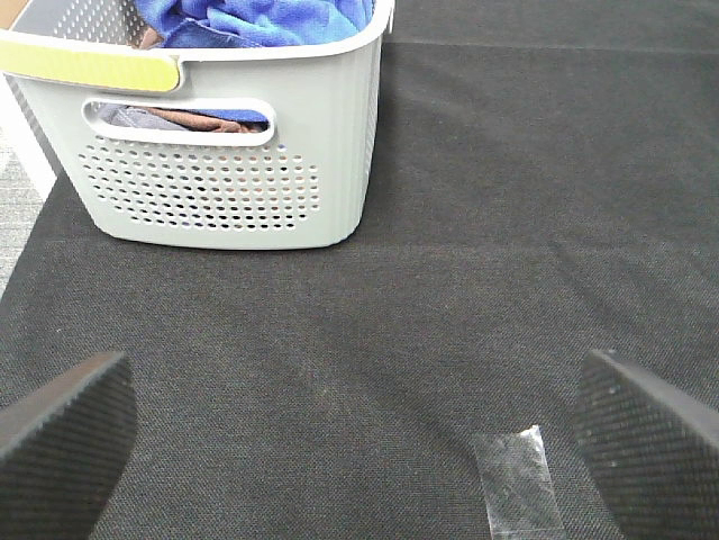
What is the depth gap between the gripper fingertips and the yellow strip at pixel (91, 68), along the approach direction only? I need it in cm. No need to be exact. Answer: 24
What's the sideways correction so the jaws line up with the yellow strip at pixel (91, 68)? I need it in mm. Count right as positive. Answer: -148
